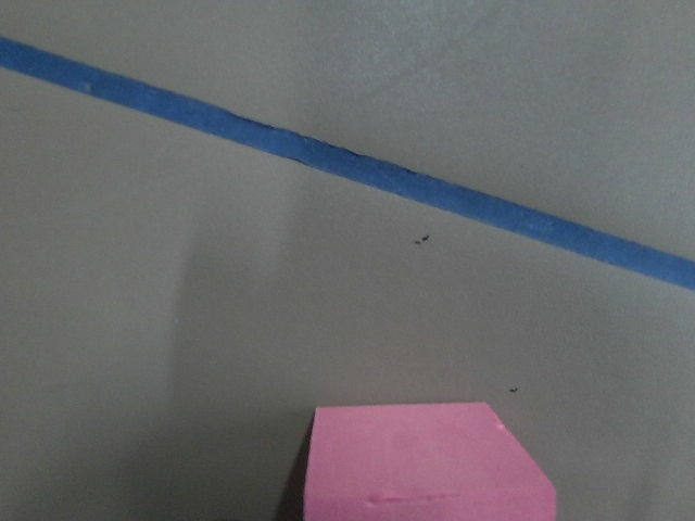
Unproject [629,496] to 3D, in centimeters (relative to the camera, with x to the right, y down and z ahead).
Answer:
(10.5, 8.9, 18.7)

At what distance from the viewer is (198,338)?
0.593ft

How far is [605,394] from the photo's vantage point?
18.5cm

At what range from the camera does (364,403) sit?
0.601 ft

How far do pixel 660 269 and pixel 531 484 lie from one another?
0.105 m

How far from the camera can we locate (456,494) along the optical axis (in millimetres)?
121

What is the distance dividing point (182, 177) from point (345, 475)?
114 millimetres

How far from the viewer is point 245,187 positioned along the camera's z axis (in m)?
0.179

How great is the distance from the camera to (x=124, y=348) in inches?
7.10

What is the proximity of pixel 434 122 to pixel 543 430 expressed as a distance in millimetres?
120

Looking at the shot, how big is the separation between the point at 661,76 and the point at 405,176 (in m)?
0.099

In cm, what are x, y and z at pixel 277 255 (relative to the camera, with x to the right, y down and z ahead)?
(-2.6, -0.1, 18.0)

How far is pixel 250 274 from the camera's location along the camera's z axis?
0.591 feet

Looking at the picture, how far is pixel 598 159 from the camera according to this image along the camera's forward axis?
0.594 ft

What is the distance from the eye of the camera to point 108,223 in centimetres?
17.8

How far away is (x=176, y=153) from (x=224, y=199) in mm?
23

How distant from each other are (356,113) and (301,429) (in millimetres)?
116

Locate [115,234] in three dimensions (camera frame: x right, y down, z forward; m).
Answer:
(-0.083, -0.008, 0.178)
